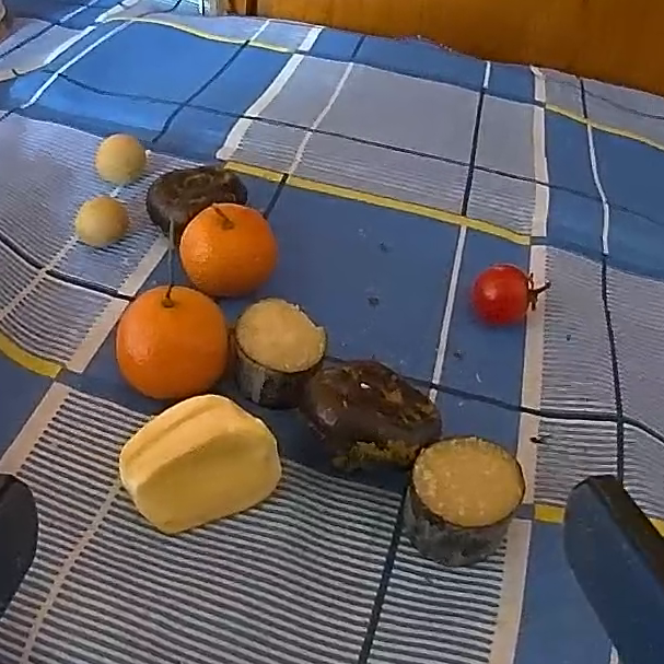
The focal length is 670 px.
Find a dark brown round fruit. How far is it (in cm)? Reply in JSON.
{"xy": [188, 193], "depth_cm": 29.9}
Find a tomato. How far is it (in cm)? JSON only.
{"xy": [504, 291], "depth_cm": 27.5}
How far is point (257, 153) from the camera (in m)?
0.363
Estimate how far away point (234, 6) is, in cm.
53.8
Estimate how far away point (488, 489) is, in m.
0.192
